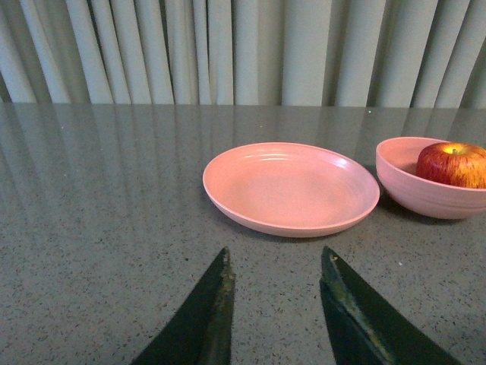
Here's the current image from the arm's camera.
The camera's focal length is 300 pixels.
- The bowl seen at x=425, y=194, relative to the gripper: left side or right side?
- For the bowl seen at x=425, y=194, it's right.
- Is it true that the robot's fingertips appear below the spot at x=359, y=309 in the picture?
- No.
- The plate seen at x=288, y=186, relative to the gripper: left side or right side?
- For the plate seen at x=288, y=186, it's right.
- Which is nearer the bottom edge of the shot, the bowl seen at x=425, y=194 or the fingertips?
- The fingertips are closer to the bottom edge than the bowl seen at x=425, y=194.
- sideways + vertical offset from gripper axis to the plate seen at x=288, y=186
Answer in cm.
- You'd move 4.8 cm to the right and 11.8 cm down.
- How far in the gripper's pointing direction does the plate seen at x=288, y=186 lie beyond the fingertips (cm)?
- 24.7 cm in the pointing direction.
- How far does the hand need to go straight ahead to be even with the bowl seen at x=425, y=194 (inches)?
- About 6.7 in.
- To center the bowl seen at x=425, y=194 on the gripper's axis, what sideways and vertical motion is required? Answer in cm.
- Aligning the claw with the bowl seen at x=425, y=194 in the gripper's frame takes 16.7 cm to the right and 8.2 cm down.
